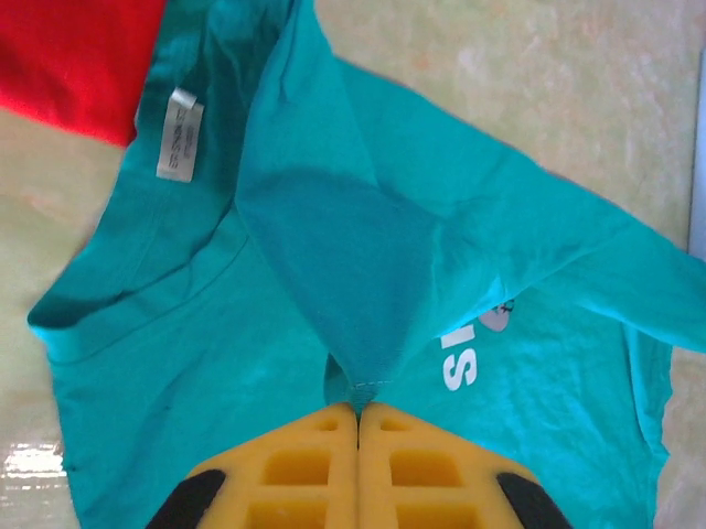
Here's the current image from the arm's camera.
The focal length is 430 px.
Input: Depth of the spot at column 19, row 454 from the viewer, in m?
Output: Maybe 0.182 metres.
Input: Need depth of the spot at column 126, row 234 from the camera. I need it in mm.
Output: Depth: 198 millimetres.
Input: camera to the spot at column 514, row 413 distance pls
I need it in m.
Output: The camera is 0.348 metres from the spot at column 514, row 413.
